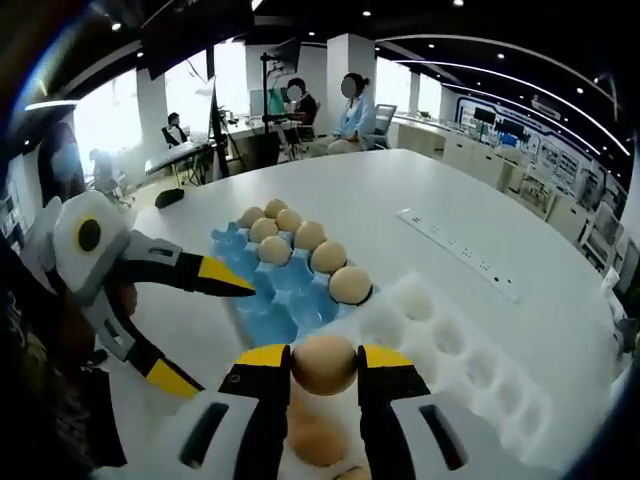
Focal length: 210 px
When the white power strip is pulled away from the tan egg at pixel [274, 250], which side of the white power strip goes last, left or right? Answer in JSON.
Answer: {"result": "left"}
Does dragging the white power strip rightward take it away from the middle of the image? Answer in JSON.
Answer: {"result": "yes"}
